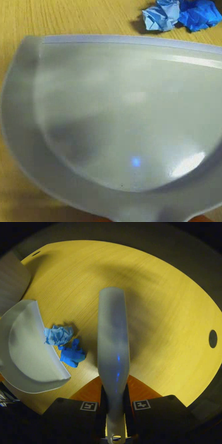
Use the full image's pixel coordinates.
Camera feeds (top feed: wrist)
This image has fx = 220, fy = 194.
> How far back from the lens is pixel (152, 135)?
14.9 centimeters.
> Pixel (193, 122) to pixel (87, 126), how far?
7.8 centimeters.
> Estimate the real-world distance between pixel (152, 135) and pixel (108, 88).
5.0 centimeters.
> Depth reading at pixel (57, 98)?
15.8 centimeters.
